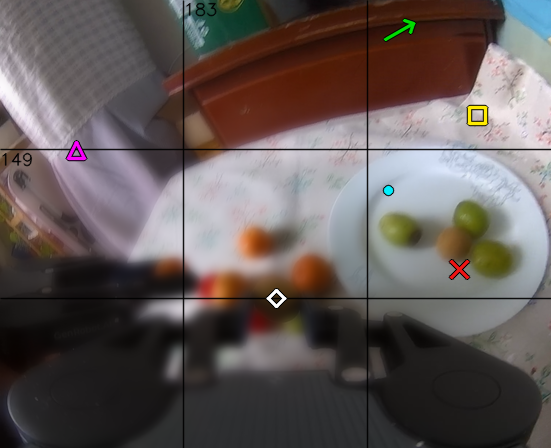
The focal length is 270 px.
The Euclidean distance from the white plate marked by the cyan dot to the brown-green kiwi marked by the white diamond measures 17.8 centimetres.
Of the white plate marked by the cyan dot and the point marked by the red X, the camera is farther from the white plate marked by the cyan dot.
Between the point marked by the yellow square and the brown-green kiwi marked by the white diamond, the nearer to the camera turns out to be the brown-green kiwi marked by the white diamond.
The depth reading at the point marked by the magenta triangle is 48.1 centimetres.
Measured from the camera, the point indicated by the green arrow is 23.3 centimetres away.
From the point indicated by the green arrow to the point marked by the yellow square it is 14.5 centimetres.
